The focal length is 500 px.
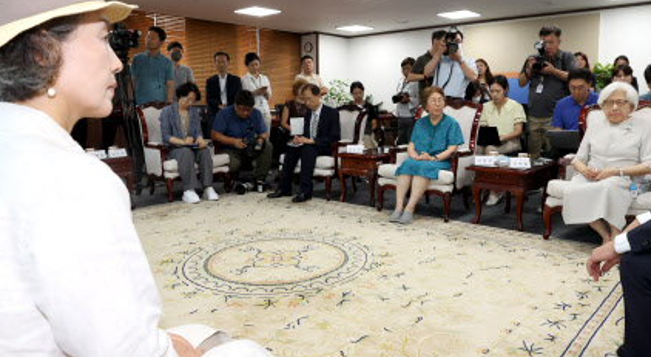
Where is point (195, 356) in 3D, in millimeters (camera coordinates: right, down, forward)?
(-267, 371, 1061)

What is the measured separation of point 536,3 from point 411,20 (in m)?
2.87

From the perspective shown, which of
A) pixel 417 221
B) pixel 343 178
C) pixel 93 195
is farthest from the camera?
pixel 343 178

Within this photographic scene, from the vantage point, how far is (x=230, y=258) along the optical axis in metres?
3.62

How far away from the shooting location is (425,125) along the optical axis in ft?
15.3

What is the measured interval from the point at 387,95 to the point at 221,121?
25.9ft

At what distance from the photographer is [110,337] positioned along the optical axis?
0.76 metres

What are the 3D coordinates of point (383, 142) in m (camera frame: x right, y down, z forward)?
(0.88, -0.52, 7.36)

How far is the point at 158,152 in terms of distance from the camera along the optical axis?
19.4ft

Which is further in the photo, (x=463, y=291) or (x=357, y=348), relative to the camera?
(x=463, y=291)

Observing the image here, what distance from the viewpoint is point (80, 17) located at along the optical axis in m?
0.96

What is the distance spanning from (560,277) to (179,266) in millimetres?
2517

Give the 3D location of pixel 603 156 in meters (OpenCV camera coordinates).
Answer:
(2.07, -0.16, 3.49)

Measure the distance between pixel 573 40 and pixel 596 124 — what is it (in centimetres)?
695

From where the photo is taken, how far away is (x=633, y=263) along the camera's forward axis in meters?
1.61

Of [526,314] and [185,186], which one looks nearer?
[526,314]

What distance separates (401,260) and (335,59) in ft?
35.9

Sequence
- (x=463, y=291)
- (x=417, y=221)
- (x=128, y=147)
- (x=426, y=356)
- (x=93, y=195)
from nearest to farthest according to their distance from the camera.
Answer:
1. (x=93, y=195)
2. (x=426, y=356)
3. (x=463, y=291)
4. (x=417, y=221)
5. (x=128, y=147)

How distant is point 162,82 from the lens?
722cm

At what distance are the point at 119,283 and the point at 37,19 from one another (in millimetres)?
446

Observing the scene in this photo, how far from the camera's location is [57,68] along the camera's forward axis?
37.3 inches

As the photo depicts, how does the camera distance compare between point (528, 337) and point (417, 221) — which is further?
point (417, 221)

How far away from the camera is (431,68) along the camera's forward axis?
5.56 meters
